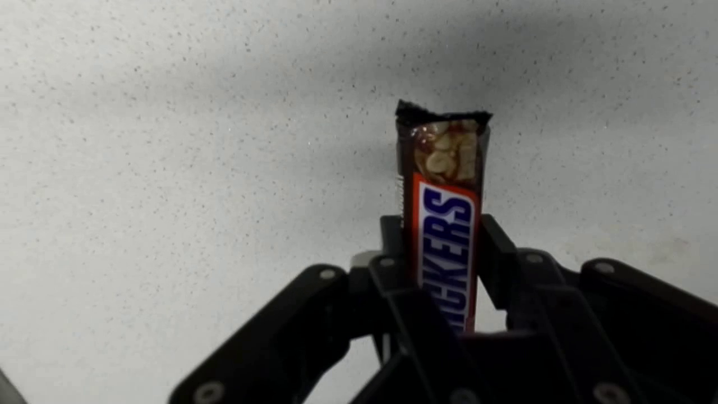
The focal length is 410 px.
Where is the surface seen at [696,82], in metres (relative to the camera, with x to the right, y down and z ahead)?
(0.263, -0.095, 0.324)

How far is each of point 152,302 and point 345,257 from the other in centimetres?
21.6

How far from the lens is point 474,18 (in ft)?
0.965

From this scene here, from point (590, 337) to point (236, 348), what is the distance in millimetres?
76

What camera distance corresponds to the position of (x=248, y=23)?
0.959 feet

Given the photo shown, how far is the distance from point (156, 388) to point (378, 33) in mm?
506

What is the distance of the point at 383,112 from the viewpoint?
1.086ft

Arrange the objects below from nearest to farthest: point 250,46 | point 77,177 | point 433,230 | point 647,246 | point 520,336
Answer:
point 520,336
point 433,230
point 250,46
point 77,177
point 647,246

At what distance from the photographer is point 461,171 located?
0.144m

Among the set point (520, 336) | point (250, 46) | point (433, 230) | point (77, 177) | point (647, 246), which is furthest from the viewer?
point (647, 246)

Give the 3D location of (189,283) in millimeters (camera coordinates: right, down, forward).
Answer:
(-179, 84, 426)

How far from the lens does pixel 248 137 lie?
0.340m

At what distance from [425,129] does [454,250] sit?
0.046 meters

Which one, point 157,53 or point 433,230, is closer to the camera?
point 433,230

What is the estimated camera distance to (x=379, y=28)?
296 mm

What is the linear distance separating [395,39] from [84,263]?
0.366 meters

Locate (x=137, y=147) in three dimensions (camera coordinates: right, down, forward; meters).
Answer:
(-0.187, -0.045, 0.342)

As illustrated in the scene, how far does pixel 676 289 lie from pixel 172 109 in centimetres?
33.2

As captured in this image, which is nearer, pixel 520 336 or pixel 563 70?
pixel 520 336

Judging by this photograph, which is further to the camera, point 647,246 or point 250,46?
point 647,246

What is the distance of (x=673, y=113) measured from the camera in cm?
33.8

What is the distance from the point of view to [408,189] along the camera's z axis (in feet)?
0.489

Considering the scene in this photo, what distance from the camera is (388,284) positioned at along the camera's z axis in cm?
11.4
